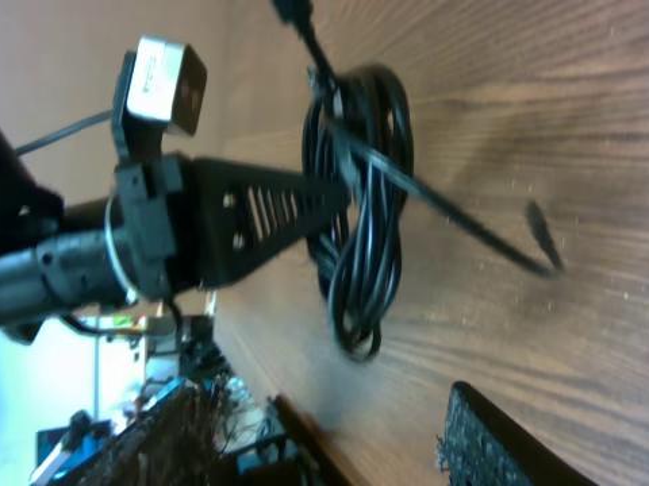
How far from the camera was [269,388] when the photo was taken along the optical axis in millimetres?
637

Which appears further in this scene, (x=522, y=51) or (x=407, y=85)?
(x=407, y=85)

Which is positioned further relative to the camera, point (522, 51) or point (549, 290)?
point (522, 51)

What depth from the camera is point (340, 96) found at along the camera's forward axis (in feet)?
0.60

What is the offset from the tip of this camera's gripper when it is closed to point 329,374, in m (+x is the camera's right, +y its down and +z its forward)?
(0.003, 0.108, 0.381)

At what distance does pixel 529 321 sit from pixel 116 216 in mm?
233

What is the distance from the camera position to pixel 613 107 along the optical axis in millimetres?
215

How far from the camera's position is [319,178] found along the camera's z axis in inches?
9.06

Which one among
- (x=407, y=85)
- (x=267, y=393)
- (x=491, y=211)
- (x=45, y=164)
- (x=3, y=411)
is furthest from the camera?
(x=3, y=411)

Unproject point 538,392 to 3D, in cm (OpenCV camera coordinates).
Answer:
(12.4, 8.6, 24.8)

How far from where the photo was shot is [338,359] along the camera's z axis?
458 mm

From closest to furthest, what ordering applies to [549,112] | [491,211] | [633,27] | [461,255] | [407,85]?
[633,27]
[549,112]
[491,211]
[461,255]
[407,85]

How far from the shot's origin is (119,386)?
3.87m

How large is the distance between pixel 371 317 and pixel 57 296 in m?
0.16

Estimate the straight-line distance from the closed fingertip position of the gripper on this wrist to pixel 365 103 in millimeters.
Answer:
121

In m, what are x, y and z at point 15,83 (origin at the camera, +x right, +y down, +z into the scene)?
(-0.549, -0.286, 0.788)

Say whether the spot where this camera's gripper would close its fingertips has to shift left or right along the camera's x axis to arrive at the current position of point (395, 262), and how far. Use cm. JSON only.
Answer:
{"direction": "right", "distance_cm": 2.6}

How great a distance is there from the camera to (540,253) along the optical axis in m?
0.25

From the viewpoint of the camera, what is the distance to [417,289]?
1.142 ft

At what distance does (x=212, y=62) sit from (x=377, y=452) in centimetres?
84.2

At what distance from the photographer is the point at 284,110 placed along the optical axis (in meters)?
0.62

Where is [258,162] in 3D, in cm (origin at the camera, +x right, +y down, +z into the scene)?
(-10.6, -13.2, 72.0)

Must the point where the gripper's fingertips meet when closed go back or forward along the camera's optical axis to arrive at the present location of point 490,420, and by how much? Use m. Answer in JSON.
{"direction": "back", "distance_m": 0.022}

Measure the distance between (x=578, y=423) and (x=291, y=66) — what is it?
0.54 meters

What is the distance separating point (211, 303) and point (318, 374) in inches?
20.42

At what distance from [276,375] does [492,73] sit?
481 mm

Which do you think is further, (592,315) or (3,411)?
(3,411)
